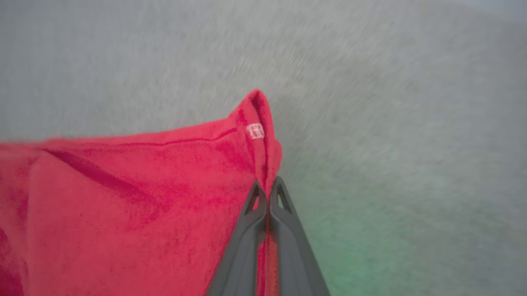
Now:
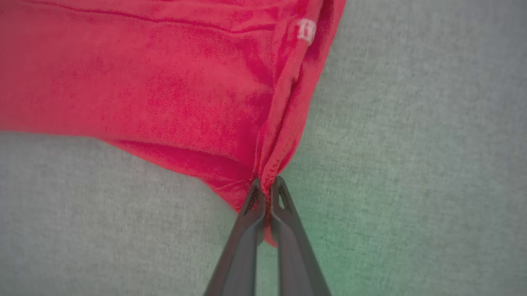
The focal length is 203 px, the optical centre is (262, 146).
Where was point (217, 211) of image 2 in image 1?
out of view
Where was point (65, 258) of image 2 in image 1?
out of view
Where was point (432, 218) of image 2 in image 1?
out of view
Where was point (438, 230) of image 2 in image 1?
out of view
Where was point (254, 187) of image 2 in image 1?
on the gripper
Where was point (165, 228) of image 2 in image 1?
out of view
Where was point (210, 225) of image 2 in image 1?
out of view
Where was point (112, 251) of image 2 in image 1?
out of view
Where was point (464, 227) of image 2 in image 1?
out of view
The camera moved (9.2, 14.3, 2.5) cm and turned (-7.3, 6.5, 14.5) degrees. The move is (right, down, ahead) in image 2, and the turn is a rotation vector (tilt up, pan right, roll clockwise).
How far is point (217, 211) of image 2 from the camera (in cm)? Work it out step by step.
In image 1: out of view, so can't triangulate
Estimated depth ≈ 10.5 cm
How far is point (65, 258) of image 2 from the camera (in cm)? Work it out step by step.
In image 1: out of view, so can't triangulate
Estimated depth ≈ 11.1 cm
